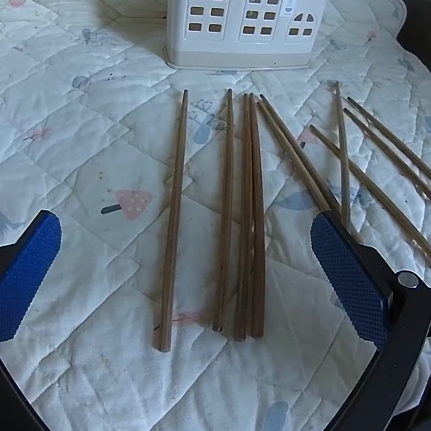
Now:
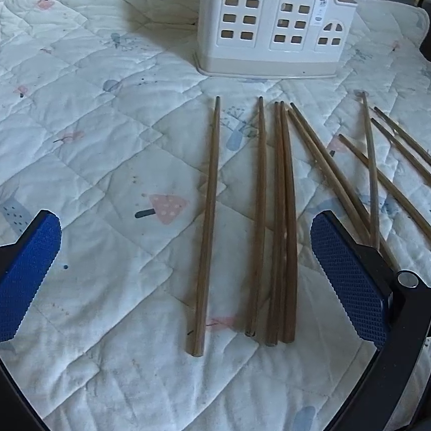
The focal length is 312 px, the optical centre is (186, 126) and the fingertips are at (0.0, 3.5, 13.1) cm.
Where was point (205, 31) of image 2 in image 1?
[173, 24]
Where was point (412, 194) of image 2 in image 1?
[386, 185]
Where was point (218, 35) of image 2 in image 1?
[185, 28]
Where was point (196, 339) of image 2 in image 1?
[163, 334]
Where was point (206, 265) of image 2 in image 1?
[172, 260]
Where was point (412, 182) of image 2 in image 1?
[386, 172]
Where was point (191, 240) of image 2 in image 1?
[157, 235]
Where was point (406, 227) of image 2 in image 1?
[380, 218]
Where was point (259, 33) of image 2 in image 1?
[228, 25]
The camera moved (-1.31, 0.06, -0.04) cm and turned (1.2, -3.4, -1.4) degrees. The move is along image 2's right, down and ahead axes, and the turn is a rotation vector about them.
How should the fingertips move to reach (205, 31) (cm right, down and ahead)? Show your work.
Same point in image 1: (173, 24)
Lens distortion: too large to triangulate
Estimated depth: about 33.4 cm
Right of the camera: about 2.1 cm
Down from the camera: about -10.6 cm
From the fingertips = (right, down, depth) - fingertips = (2.1, -10.6, 33.4) - (0.0, 3.5, 13.1) = (2.1, -14.1, 20.3) cm
Is that point where the fingertips would close? no
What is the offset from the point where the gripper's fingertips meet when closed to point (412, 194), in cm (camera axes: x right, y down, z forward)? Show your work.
Same point in image 1: (386, 185)
Lens distortion: too large to triangulate
Estimated depth: about 23.2 cm
Right of the camera: about 21.4 cm
Down from the camera: about 6.5 cm
From the fingertips = (right, down, depth) - fingertips = (21.4, 6.5, 23.2) - (0.0, 3.5, 13.1) = (21.4, 3.0, 10.1) cm
Is that point where the fingertips would close? no
